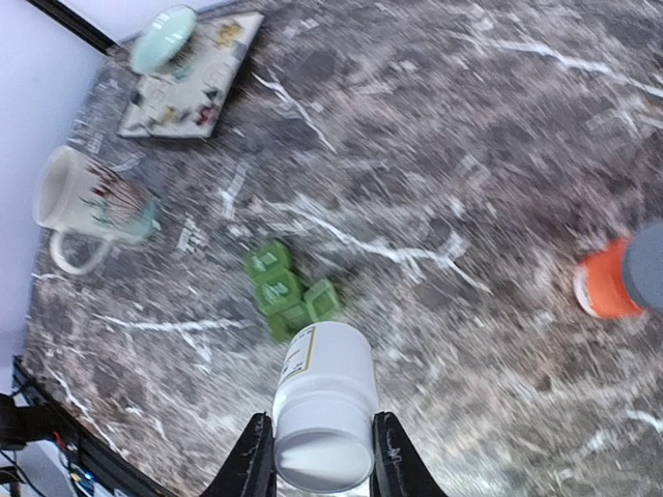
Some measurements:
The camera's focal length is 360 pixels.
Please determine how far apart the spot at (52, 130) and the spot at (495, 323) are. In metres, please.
0.825
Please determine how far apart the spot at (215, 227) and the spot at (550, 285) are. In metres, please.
0.335
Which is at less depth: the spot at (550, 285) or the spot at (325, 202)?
spot at (550, 285)
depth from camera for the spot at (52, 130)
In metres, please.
0.564
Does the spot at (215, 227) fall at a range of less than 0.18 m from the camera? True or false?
False.
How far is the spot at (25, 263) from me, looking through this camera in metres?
0.551
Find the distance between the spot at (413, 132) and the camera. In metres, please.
0.318
